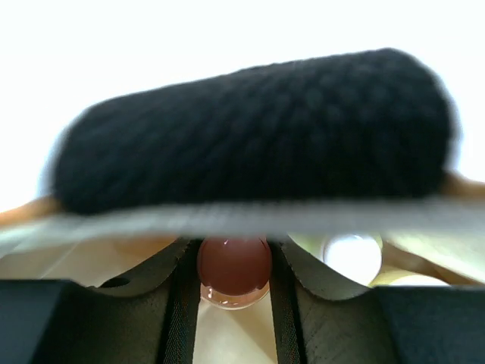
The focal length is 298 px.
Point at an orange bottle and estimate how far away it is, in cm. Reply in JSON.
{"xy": [235, 275], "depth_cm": 11.2}
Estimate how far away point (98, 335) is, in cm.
4.4
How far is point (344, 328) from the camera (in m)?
0.046
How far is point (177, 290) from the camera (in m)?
0.080
